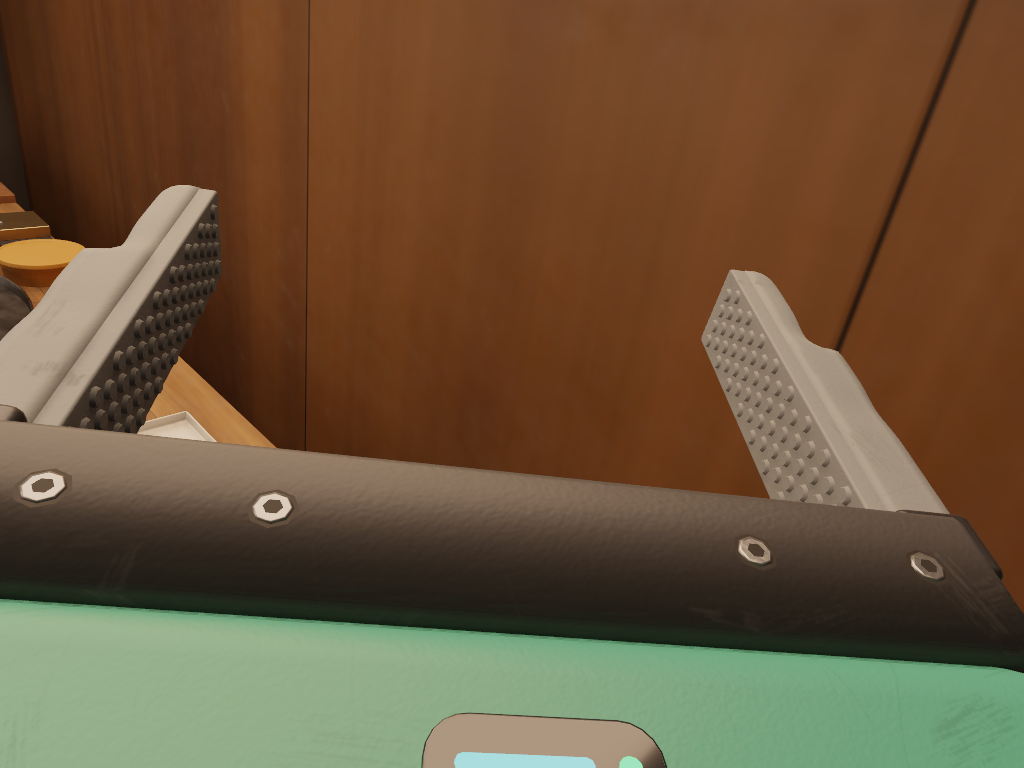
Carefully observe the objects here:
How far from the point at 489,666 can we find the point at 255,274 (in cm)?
165.9

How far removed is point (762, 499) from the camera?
0.086 m

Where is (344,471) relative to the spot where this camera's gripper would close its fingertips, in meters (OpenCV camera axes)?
(-0.010, 0.035, -0.086)

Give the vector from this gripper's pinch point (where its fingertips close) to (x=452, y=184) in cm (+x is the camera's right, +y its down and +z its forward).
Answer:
(-8.1, -26.9, 91.0)

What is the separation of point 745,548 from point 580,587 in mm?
20

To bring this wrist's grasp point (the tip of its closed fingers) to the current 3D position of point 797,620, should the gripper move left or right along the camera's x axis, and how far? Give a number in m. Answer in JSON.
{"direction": "right", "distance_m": 0.035}

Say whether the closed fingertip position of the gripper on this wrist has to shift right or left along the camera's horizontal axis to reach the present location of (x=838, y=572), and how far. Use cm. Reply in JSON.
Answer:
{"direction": "right", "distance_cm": 4.2}

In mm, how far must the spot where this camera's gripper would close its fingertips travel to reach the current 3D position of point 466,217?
934

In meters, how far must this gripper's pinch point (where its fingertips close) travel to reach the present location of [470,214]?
0.926

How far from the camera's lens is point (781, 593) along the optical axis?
7.5cm

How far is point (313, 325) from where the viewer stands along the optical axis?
147.0 cm

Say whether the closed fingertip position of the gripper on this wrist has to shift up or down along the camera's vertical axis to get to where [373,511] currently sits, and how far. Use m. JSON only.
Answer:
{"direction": "down", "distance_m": 0.038}

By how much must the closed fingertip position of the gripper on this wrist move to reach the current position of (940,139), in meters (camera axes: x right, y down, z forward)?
(0.373, -0.183, 0.458)

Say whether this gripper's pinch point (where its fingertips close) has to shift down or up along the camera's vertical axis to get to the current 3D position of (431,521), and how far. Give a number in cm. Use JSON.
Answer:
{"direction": "down", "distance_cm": 3.9}

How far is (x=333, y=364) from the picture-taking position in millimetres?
1451

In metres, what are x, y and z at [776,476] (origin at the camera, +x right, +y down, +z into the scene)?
(0.048, 0.017, 0.133)

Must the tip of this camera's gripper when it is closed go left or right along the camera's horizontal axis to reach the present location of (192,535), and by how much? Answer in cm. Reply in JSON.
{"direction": "left", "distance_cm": 2.2}

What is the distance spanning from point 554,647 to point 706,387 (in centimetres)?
81.2

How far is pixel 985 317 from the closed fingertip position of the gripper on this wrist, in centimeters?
62.6

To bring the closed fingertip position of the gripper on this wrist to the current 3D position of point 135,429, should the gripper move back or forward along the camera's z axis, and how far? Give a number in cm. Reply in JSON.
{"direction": "back", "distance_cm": 4.5}
